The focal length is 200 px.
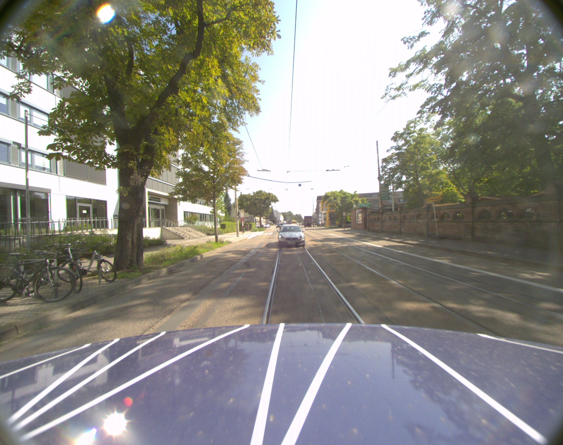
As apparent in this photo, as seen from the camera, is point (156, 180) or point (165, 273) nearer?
point (165, 273)

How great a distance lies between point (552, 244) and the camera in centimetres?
783

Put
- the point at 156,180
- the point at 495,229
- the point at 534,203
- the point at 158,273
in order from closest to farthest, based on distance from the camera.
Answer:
1. the point at 158,273
2. the point at 156,180
3. the point at 534,203
4. the point at 495,229

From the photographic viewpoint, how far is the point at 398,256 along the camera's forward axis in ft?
30.0

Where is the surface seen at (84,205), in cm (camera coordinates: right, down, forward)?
(-1710, -161, 1703)

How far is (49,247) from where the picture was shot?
28.7 feet

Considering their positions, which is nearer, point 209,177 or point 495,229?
point 495,229

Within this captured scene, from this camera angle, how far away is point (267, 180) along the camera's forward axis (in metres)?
23.7

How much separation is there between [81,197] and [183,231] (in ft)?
30.0

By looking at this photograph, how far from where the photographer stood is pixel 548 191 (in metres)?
7.99

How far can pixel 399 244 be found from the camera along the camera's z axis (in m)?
14.0

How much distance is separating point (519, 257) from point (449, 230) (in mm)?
5587

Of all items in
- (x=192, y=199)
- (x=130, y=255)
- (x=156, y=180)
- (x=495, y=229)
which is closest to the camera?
(x=130, y=255)

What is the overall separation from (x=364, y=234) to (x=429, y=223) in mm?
7636

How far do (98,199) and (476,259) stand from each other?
90.1 feet

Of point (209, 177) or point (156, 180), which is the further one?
point (209, 177)

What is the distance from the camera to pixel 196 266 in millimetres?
8696

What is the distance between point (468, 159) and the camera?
13.1 metres

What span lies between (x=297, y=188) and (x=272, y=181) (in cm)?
315

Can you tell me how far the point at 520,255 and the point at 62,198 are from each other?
27.9 m

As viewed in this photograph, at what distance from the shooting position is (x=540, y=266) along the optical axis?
20.7ft

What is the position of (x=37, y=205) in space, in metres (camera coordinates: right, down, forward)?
(-18.34, -1.42, 14.77)

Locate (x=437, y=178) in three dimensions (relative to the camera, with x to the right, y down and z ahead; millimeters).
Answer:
(13672, -4090, 17494)
